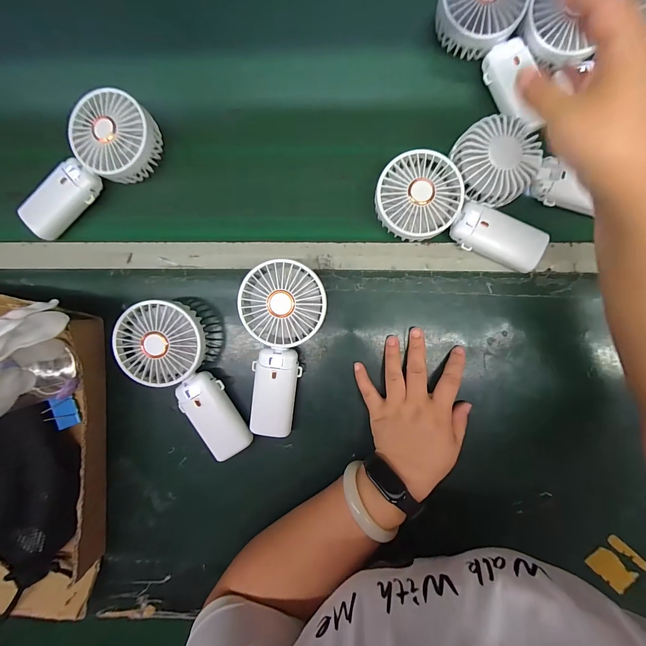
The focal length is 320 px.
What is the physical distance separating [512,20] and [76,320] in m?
0.538

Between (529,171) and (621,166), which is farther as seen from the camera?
(529,171)

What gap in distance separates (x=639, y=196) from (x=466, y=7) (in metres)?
0.270

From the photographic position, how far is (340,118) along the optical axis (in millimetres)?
386

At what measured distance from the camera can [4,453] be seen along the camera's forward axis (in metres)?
0.326

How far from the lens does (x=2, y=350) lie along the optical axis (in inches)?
9.58

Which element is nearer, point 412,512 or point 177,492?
point 412,512

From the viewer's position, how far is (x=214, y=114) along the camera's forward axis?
38.5 cm

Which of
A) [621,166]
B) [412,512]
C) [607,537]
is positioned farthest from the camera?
[607,537]

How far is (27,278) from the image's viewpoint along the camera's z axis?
14.47 inches

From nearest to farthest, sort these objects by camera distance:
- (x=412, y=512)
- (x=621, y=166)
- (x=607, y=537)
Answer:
(x=621, y=166) → (x=412, y=512) → (x=607, y=537)

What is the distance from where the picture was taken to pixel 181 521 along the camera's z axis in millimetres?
369

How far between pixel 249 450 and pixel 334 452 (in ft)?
0.311

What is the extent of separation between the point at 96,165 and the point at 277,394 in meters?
0.315

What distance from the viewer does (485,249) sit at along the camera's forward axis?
1.121ft

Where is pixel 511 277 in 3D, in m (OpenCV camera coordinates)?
(0.206, -0.050, 0.352)

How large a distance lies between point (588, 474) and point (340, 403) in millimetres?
291

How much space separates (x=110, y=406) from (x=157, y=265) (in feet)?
0.560

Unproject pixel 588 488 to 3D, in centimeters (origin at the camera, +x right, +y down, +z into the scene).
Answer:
(29.6, 18.5, 36.0)

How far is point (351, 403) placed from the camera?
14.33 inches

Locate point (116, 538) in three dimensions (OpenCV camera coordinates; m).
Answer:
(-0.235, 0.246, 0.367)

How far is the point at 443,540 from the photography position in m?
0.325

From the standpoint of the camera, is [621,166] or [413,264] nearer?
[621,166]
